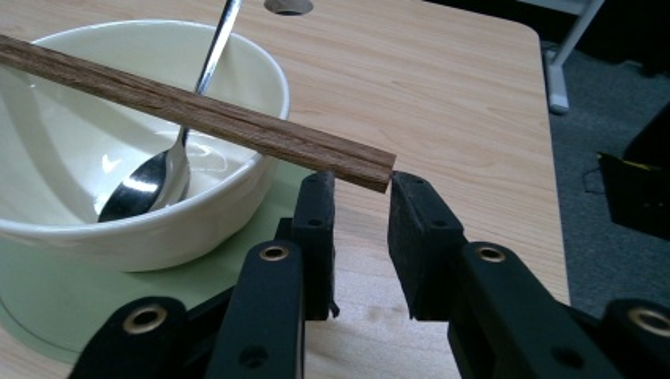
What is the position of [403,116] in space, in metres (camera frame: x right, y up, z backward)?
(0.050, 0.053, -0.247)

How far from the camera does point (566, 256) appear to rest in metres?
0.966

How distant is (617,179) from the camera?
116.0 cm

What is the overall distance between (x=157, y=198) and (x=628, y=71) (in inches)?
87.10

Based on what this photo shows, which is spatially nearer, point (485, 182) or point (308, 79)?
point (485, 182)

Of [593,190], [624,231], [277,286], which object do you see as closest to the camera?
[277,286]

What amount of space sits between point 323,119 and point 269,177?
112 millimetres

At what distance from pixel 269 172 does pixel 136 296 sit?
0.264 ft

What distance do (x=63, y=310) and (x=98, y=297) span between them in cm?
1.3

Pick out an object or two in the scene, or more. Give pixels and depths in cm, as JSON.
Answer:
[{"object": "cream bowl", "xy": [119, 229], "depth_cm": 9.3}, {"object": "metal spoon", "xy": [157, 179], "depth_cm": 15.1}]

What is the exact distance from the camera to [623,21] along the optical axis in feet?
5.176

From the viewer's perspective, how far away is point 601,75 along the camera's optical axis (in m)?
1.617

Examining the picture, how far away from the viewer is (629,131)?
4.453 feet

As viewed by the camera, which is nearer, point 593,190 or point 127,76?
point 127,76

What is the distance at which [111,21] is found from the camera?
301 mm

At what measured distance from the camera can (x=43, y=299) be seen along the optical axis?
14.3cm

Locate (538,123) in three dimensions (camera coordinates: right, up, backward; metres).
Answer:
(0.152, 0.049, -0.255)

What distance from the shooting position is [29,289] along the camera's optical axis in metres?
0.145
